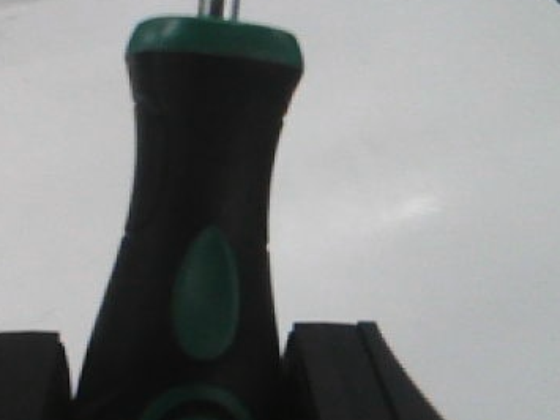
i need the depth for the spot at (504, 209)
In cm, please. Roughly is fine. Answer: Approx. 65cm
How much more distant than the spot at (280, 60) is the spot at (491, 269) (cm)? Roughly is fine. Answer: Approx. 50cm
Would you say the spot at (545, 8) sits under 100cm away from the camera? Answer: Yes
I want to know how far the spot at (280, 60) is from the spot at (491, 269). In cm, please. Roughly is fine. Answer: Approx. 53cm
